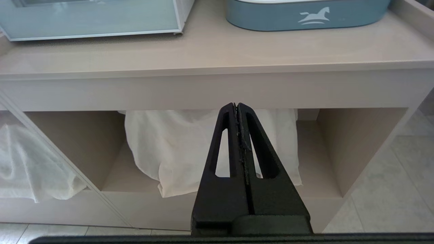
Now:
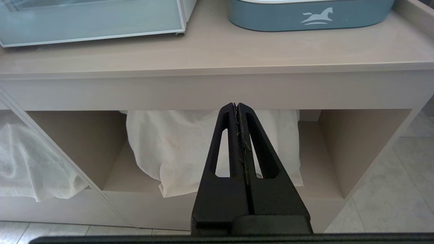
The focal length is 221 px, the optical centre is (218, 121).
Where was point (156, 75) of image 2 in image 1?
[154, 74]
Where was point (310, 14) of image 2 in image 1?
[307, 13]
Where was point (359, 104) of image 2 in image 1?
[357, 103]
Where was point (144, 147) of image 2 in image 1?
[143, 147]
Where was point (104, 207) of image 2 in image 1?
[103, 208]
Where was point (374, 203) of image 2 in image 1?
[372, 202]
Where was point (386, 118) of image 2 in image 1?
[384, 116]
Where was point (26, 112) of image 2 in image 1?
[24, 112]
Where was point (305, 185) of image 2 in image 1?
[304, 185]
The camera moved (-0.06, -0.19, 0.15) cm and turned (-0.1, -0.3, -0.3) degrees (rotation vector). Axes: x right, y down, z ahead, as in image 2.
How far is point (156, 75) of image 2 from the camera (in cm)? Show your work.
Same point in image 1: (154, 74)
Lens distortion: small
Without the rotation = (154, 74) rotated by (0.1, 0.3, 0.3) degrees = (155, 73)
Disparity in y = 73 - 75 = -2 px, too small to triangulate
Estimated depth: about 38.4 cm
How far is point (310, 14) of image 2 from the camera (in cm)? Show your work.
Same point in image 1: (307, 13)
Lens distortion: small
Without the rotation = (307, 13) rotated by (0.1, 0.3, 0.3) degrees = (309, 13)
Disparity in x = 309 - 310 = -1 px, too small to triangulate
Estimated depth: about 41.1 cm
